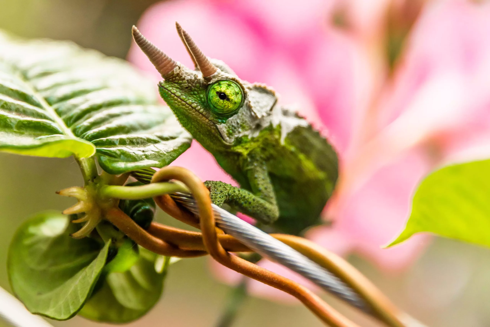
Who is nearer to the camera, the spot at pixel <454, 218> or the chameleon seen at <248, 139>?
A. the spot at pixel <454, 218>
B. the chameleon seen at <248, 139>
A

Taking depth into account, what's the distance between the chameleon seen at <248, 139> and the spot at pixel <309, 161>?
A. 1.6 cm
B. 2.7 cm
B

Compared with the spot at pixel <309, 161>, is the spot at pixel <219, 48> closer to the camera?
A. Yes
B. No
B

